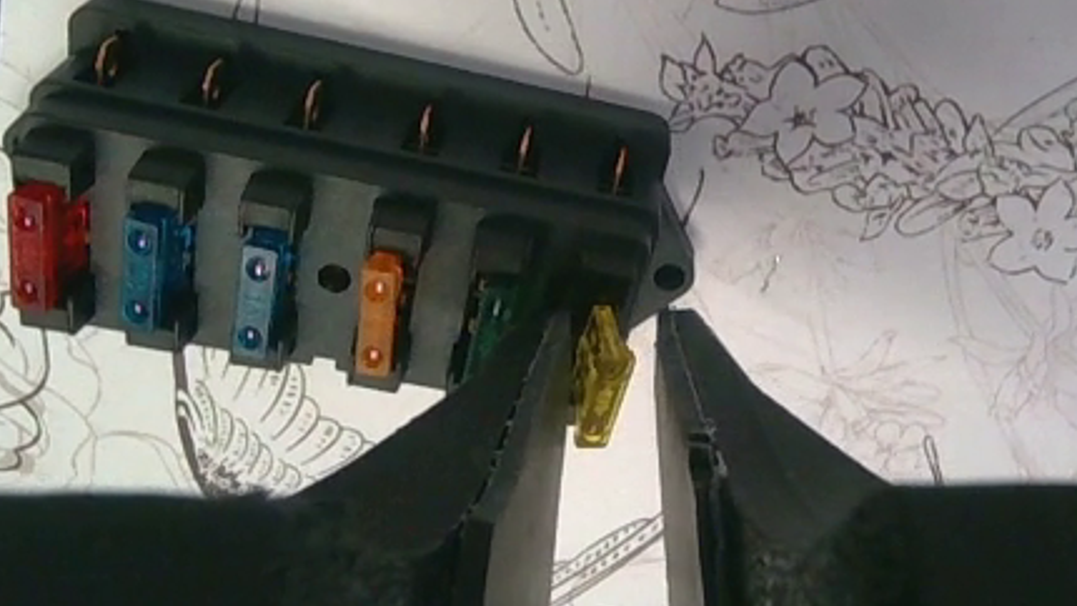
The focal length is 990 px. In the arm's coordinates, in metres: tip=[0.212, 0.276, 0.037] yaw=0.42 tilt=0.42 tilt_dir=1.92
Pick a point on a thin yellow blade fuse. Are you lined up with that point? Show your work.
Thin yellow blade fuse: pixel (604, 361)
Going straight down, the gripper lands at: (588, 330)
Error right in the image ~ 0.002 m
Error up in the image ~ -0.002 m
Image right, in the arm's axes = (cos(yaw), sin(yaw)) = (cos(0.42), sin(0.42)) = (0.913, 0.408)
Image up, in the arm's axes = (-sin(yaw), cos(yaw)) = (-0.408, 0.913)
Move = error right * image right + error up * image up = 0.002 * (0.913, 0.408) + (-0.002) * (-0.408, 0.913) = (0.003, -0.001) m
New position = tip + move = (0.212, 0.276) + (0.003, -0.001) = (0.215, 0.275) m
Distance to move = sqrt(0.003**2 + (-0.001)**2) = 0.003 m
Lined up (within 0.02 m)? 0.003 < 0.02, so yes
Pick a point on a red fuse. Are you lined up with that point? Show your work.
Red fuse: pixel (48, 229)
Going straight down, the gripper lands at: (588, 330)
Error right in the image ~ -0.078 m
Error up in the image ~ 0.017 m
Image right, in the arm's axes = (cos(yaw), sin(yaw)) = (cos(0.42), sin(0.42)) = (0.913, 0.408)
Image up, in the arm's axes = (-sin(yaw), cos(yaw)) = (-0.408, 0.913)
Move = error right * image right + error up * image up = -0.078 * (0.913, 0.408) + 0.017 * (-0.408, 0.913) = (-0.078, -0.016) m
New position = tip + move = (0.212, 0.276) + (-0.078, -0.016) = (0.134, 0.260) m
Distance to move = sqrt((-0.078)**2 + (-0.016)**2) = 0.080 m
Lined up (within 0.02 m)? 0.080 >= 0.02, so no
